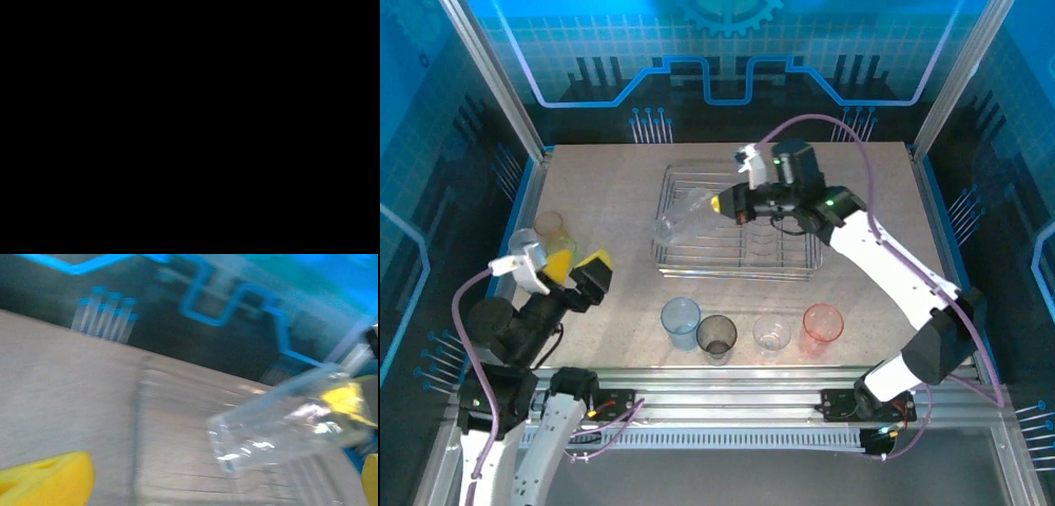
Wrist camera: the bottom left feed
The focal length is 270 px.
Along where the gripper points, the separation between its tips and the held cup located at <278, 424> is 16.2 centimeters.
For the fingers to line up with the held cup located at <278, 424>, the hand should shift 5.5 centimeters right.
